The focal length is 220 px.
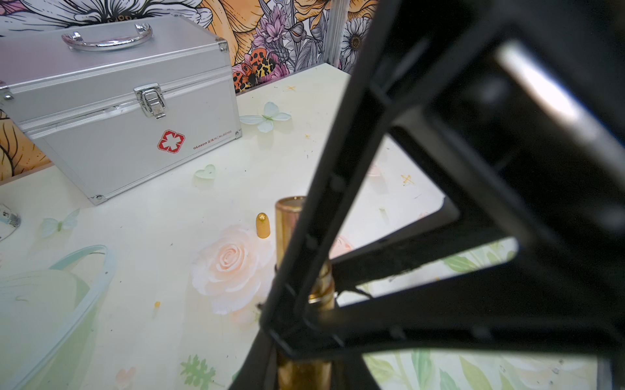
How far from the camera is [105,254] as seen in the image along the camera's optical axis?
28.0 cm

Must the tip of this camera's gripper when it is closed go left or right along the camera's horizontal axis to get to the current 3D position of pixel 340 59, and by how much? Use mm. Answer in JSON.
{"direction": "right", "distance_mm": 120}

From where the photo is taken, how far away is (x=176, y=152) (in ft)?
1.20

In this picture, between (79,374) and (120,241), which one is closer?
(79,374)

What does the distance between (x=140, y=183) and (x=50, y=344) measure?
20.3 cm

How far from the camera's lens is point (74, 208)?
1.039 feet

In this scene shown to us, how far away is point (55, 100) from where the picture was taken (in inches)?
9.22

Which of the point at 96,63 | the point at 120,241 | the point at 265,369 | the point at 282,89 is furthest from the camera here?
the point at 282,89

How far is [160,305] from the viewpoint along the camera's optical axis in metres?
0.25

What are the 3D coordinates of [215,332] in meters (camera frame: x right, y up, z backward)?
(-0.098, -0.147, -0.238)

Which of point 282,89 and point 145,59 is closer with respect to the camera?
point 145,59

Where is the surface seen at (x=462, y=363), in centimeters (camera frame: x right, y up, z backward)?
(17.0, -17.8, -23.8)

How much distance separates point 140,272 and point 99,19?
0.37m

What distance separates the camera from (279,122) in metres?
0.49

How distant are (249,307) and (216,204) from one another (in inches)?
6.10

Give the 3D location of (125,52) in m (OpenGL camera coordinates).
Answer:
(-0.227, 0.160, -0.276)

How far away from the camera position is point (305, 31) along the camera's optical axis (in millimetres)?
643

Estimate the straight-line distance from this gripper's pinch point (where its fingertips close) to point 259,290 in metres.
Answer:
0.19

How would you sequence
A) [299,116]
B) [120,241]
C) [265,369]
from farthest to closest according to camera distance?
[299,116] → [120,241] → [265,369]

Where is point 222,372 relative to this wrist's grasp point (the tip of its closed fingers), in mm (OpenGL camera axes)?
(-83, -121, -123)

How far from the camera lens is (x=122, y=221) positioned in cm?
31.0

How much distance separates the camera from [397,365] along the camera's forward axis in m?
0.23

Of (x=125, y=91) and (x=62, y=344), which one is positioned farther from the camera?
(x=125, y=91)

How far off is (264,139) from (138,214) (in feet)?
0.80

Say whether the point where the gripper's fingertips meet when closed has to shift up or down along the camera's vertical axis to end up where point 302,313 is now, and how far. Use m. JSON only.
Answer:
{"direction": "up", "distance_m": 0.020}

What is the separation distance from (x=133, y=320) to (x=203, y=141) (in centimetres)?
26.3

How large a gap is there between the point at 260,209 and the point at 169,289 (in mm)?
147
